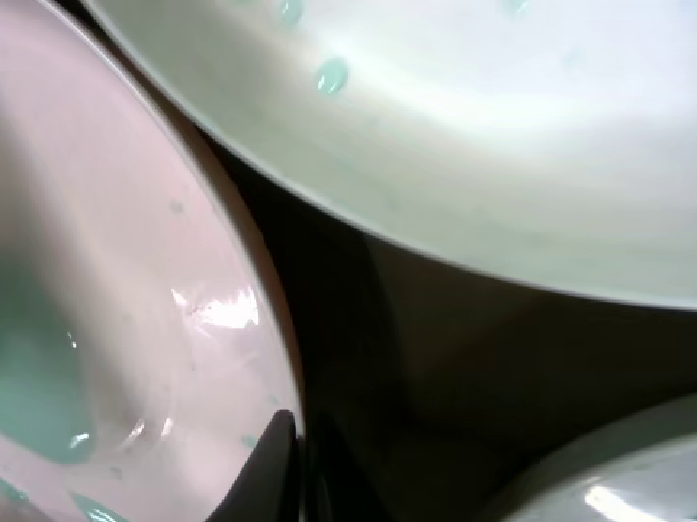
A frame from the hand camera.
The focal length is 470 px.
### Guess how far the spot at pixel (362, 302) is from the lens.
Around 9.2 cm.

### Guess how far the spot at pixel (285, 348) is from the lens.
Around 9.3 cm.

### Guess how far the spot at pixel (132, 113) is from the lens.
Around 9.1 cm.

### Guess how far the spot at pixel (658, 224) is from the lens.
Around 7.3 cm.

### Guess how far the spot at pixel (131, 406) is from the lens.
Around 11.9 cm.

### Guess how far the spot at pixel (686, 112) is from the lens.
Around 6.9 cm.

